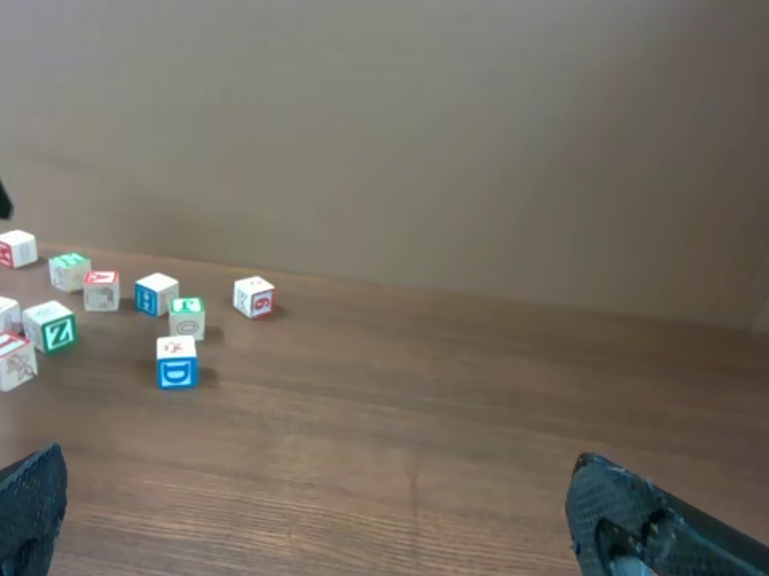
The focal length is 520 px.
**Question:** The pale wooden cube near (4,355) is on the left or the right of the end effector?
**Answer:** Left

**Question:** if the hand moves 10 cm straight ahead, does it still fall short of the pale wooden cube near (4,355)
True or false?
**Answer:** True

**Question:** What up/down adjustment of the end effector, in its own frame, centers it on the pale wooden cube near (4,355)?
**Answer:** Down: 12.8 cm

